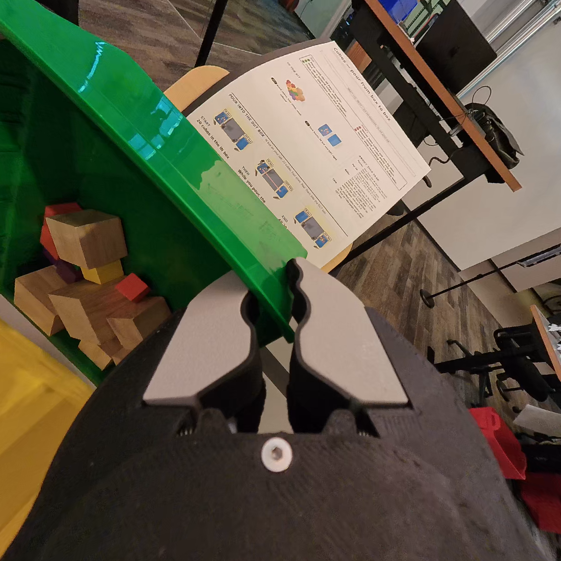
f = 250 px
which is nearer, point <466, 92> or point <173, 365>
point <173, 365>
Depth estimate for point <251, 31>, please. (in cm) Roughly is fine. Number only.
364
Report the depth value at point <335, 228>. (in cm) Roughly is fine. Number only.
37
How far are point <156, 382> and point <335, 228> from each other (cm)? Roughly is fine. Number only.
34
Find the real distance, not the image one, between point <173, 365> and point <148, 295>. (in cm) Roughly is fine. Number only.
21
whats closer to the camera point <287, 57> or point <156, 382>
point <156, 382>
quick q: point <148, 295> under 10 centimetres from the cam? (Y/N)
N
